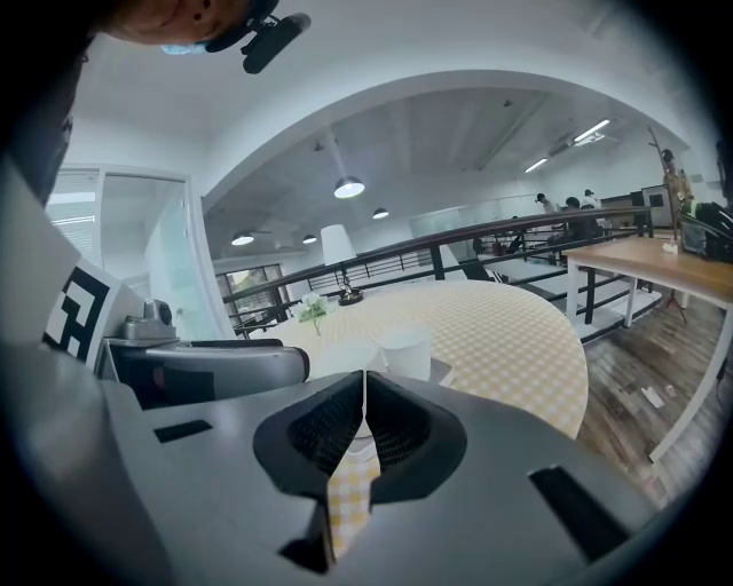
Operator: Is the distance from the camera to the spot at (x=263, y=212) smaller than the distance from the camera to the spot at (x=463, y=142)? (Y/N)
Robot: N
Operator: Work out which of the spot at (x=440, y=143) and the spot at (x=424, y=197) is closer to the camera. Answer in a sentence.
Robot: The spot at (x=440, y=143) is nearer.
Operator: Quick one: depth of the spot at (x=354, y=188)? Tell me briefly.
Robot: Depth: 2.45 m.
